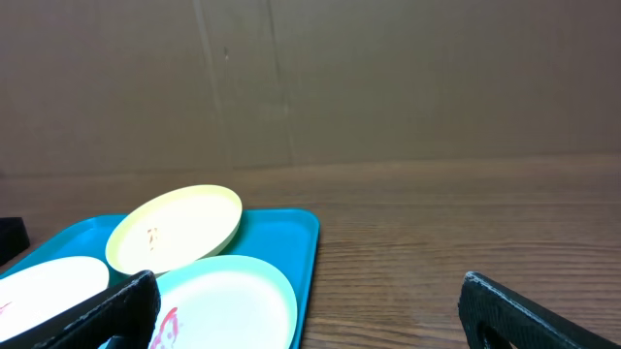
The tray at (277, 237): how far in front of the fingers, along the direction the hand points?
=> About 0.285 m, forward only.
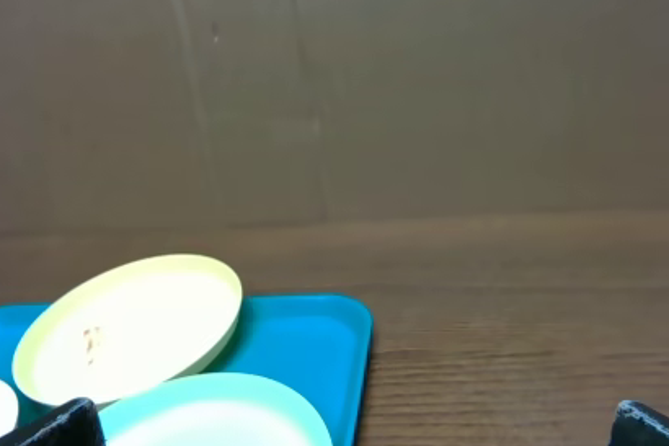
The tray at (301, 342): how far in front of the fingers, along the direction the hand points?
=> About 0.285 m, forward only.
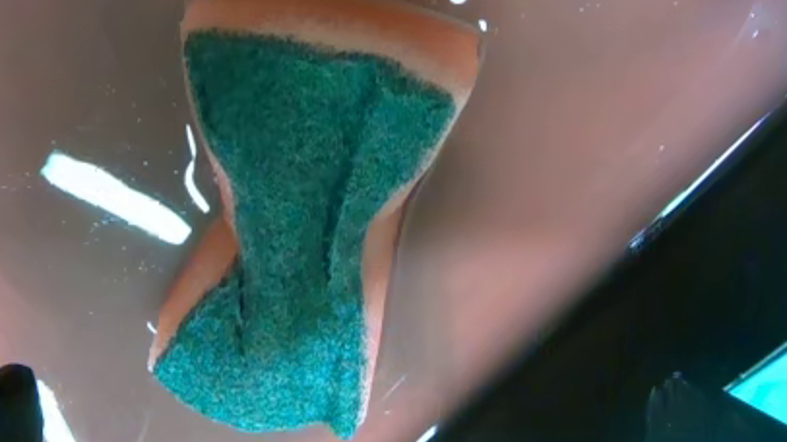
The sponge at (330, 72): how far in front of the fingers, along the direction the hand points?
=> About 0.030 m, forward only.
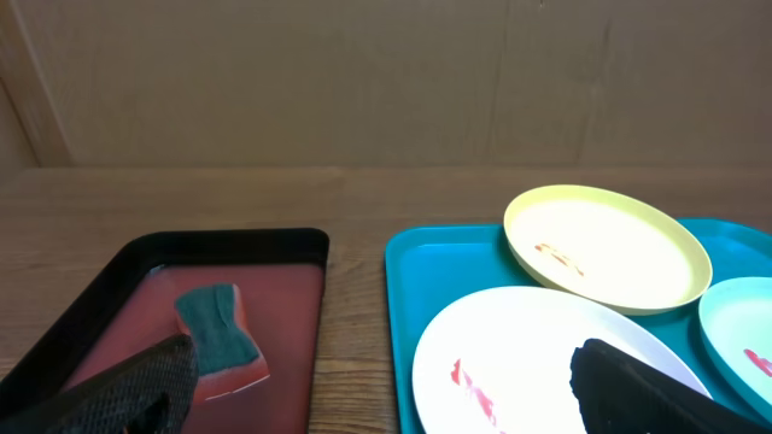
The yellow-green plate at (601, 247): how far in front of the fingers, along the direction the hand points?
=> About 0.277 m, forward only.
